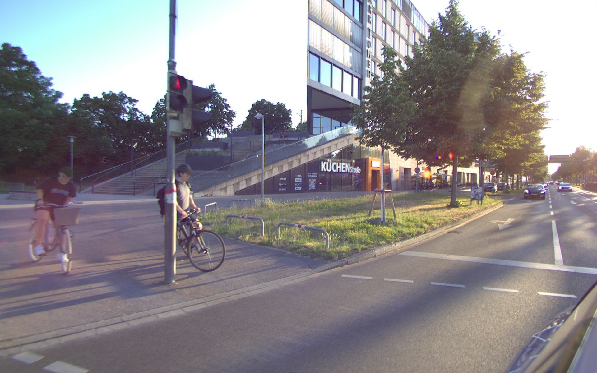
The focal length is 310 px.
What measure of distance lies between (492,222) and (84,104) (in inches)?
1767

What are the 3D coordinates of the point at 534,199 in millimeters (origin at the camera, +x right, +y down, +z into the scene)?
(21192, 1432, 27199)

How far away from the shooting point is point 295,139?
108ft

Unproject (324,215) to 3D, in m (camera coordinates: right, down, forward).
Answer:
(1.18, 1.22, 12.01)

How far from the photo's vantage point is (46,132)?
112 ft

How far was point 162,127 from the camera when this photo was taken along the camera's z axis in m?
49.2

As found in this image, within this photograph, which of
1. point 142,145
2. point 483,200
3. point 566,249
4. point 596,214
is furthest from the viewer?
point 142,145

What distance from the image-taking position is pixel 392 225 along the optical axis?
948cm

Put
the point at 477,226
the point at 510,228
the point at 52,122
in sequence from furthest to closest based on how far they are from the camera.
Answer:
the point at 52,122 > the point at 477,226 > the point at 510,228

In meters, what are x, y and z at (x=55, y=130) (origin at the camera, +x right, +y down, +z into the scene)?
(-27.16, -5.75, 35.09)

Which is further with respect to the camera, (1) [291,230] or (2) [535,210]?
(2) [535,210]

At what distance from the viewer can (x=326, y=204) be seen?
15108 millimetres

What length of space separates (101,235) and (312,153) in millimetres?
23262

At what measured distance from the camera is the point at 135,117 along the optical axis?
46.6 meters

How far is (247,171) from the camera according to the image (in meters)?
24.5

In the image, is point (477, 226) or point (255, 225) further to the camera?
point (477, 226)

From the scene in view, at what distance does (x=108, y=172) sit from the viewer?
39772 millimetres

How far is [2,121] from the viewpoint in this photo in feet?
111

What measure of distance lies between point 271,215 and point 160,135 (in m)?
42.4

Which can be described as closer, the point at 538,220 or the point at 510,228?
the point at 510,228

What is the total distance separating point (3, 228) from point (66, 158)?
39.0 m

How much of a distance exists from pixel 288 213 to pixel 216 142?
74.4 ft

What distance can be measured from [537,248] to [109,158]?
166 feet
